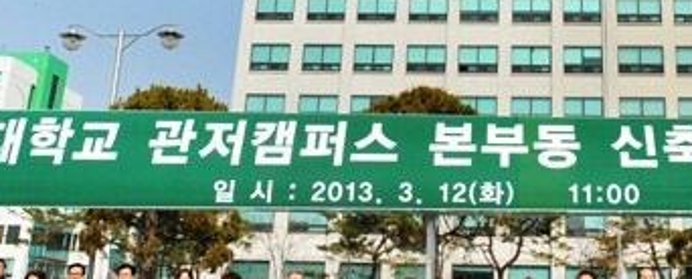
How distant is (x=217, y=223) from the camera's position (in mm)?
24447

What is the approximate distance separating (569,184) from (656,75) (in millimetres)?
27504

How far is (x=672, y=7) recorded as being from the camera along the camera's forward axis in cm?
3471

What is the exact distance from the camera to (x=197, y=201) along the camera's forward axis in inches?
389

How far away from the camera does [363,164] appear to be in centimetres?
972

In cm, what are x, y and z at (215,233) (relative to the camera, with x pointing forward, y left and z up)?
(2428, 400, -293)

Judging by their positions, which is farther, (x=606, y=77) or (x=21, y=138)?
(x=606, y=77)

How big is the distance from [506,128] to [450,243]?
17854 millimetres

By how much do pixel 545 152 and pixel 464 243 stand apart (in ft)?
64.3

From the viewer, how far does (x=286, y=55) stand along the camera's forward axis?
122 feet

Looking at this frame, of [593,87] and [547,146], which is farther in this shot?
[593,87]

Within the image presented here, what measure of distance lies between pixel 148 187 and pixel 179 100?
11856mm

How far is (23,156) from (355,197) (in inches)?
174

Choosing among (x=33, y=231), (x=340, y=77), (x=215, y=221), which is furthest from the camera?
(x=340, y=77)

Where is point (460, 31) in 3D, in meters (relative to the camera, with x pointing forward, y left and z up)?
(36.12, -5.54, 5.24)

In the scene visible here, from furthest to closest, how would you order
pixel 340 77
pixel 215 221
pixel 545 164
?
pixel 340 77 → pixel 215 221 → pixel 545 164

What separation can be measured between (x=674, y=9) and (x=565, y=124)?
28821 mm

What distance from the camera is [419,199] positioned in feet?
31.0

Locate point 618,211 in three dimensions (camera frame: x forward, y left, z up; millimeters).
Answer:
(9046, -3358, -889)

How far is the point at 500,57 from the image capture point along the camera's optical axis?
1392 inches

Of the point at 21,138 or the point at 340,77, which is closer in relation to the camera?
the point at 21,138

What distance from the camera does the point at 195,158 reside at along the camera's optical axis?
10.1 meters

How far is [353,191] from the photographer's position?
959 centimetres
